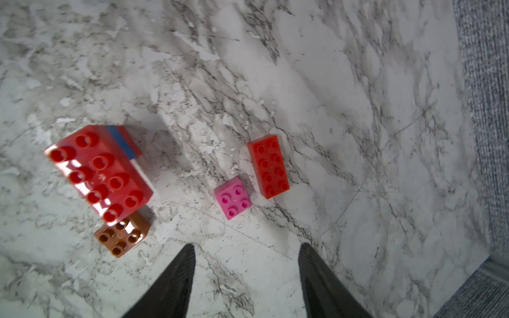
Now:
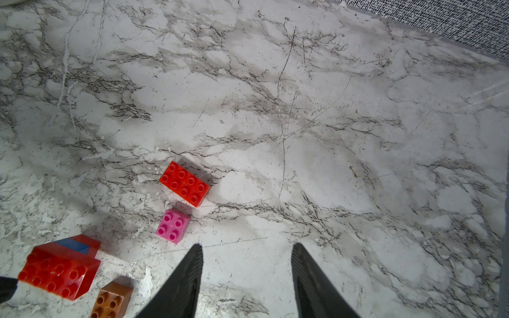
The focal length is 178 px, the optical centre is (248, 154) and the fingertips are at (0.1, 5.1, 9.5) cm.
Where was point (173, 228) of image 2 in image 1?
[234, 203]
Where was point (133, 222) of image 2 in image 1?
[190, 159]
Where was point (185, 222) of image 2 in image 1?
[248, 206]
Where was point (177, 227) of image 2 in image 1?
[240, 206]
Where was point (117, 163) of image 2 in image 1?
[212, 78]
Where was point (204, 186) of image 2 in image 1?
[286, 186]
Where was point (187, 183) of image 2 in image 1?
[275, 171]
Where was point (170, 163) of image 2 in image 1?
[268, 133]
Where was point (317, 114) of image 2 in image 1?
[392, 190]
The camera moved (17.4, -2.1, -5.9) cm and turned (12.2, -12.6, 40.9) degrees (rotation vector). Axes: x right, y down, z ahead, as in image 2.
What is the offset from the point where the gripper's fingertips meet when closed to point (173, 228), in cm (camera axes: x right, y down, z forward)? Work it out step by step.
Match in image 1: (234, 203)
Lens distortion: small
Corrected for the turn = (234, 203) rotated by (-12.2, 12.6, -40.9) degrees = (325, 228)
Disparity in x = 325 - 173 = 152 px
Pixels from centre = 325 - 248 = 77 px
Depth = (focal length * move right - pixels from centre * move ahead) / disparity = (178 * 17.4 - 77 * (-5.9)) / 152 = (3097.2 - (-454.3)) / 152 = 3551.5 / 152 = 23.4 cm
Right of the camera: about -9.9 cm
Down from the camera: about 9.1 cm
From the fingertips = (right, down, depth) - fingertips = (-9.9, 9.1, 23.4) - (0.1, 5.1, 9.5) = (-10.0, 4.0, 13.9) cm
Would closing now pinch that exact spot? no
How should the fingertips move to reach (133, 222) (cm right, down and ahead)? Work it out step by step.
Match in image 1: (190, 159)
Lens distortion: small
Corrected for the turn = (190, 159) rotated by (-12.2, 12.6, -40.9) degrees = (257, 218)
Disparity in x = 257 - 133 = 124 px
Pixels from centre = 257 - 248 = 9 px
Depth = (focal length * move right - pixels from centre * move ahead) / disparity = (178 * 17.4 - 9 * (-5.9)) / 124 = (3097.2 - (-53.1)) / 124 = 3150.3 / 124 = 25.4 cm
Right of the camera: about -16.4 cm
Down from the camera: about 9.0 cm
From the fingertips = (right, down, depth) - fingertips = (-16.4, 9.0, 25.4) - (0.1, 5.1, 9.5) = (-16.5, 3.9, 15.9) cm
Would closing now pinch that exact spot? no
